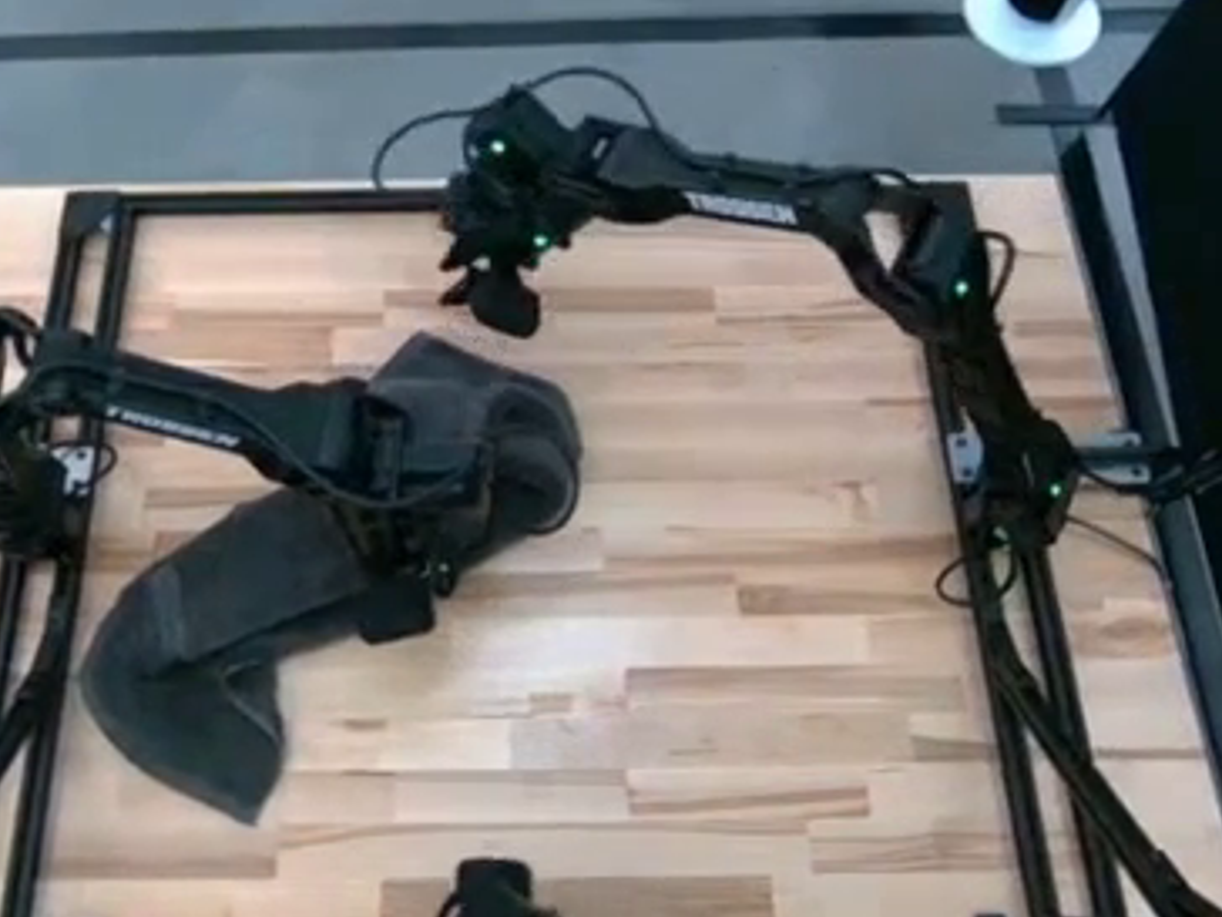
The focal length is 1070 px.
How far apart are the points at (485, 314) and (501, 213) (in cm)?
9.2
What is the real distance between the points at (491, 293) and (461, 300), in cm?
9.0
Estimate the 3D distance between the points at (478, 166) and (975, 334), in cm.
47.2
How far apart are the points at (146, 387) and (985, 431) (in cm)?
65.9
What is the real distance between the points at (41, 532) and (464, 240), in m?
0.443
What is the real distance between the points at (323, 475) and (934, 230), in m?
0.469
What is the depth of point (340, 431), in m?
0.743
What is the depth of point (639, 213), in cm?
86.0
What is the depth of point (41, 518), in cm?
89.3
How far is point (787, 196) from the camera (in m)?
0.780
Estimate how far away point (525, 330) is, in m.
0.965
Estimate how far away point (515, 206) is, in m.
0.963
